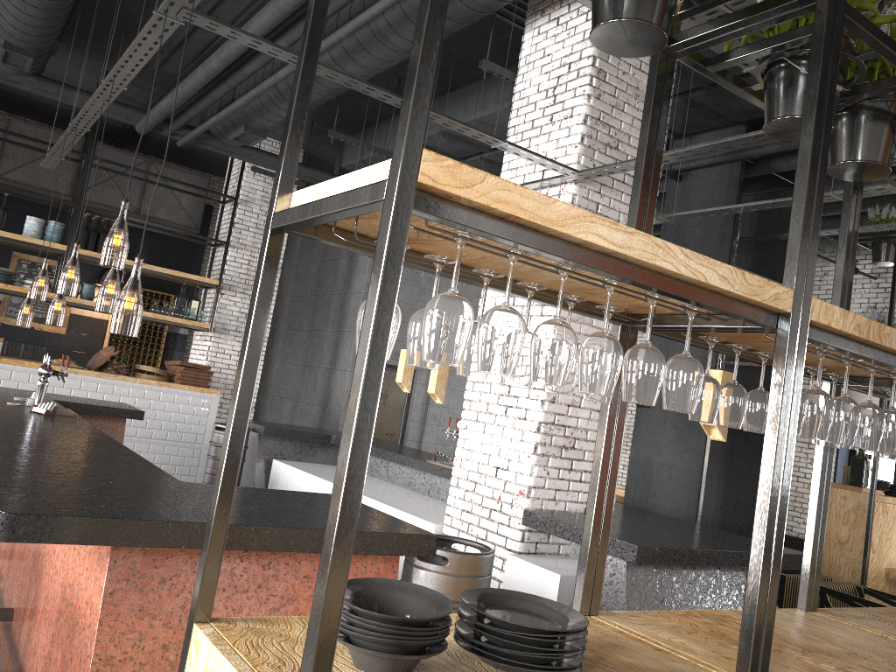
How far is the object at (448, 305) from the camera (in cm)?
155.8
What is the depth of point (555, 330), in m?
1.67
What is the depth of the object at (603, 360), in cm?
219.5
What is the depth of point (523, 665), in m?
1.79
